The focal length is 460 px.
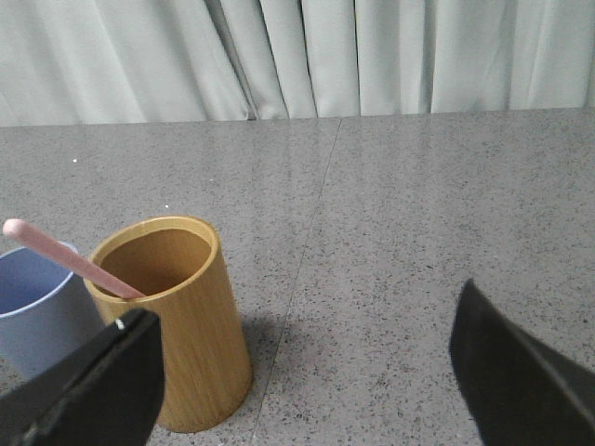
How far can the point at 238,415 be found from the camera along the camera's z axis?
0.327m

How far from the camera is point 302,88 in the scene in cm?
73.2

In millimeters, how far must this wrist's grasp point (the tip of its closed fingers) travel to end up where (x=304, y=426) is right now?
229

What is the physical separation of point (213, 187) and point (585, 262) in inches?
16.55

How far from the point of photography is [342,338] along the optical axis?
37.3 cm

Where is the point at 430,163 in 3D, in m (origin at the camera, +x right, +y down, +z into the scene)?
(0.175, -0.063, 0.588)

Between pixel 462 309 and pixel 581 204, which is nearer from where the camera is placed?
pixel 462 309

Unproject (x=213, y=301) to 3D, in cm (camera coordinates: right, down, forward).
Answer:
(-5.0, 5.5, 28.0)

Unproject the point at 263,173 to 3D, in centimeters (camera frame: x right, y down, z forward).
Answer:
(-4.2, -5.3, 61.8)

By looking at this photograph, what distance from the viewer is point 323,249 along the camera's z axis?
0.469m

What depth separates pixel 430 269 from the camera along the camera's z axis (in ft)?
1.396

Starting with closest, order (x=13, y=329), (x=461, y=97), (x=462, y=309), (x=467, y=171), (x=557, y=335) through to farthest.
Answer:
(x=462, y=309) → (x=13, y=329) → (x=557, y=335) → (x=467, y=171) → (x=461, y=97)

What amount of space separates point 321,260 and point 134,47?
20.26 inches

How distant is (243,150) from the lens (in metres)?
0.682

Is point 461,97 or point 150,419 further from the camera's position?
point 461,97

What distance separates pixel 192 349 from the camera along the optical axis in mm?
281

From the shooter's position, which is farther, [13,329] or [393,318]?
[393,318]

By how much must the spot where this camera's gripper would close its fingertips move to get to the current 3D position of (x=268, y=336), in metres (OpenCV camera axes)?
(-0.025, 0.072, 0.267)

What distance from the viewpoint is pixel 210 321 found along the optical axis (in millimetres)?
283

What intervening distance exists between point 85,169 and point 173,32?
25.5cm

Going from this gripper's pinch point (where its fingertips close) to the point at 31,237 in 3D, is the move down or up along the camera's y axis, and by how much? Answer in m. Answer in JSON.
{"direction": "up", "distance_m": 0.022}

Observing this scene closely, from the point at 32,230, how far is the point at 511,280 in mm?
371

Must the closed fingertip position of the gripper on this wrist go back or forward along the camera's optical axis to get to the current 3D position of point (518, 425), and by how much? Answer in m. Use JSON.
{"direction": "back", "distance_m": 0.031}

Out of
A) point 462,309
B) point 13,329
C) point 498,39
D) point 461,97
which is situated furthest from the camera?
point 461,97

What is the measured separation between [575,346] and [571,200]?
20.3cm

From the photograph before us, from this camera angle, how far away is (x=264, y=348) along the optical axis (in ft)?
1.226

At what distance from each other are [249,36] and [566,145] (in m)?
0.462
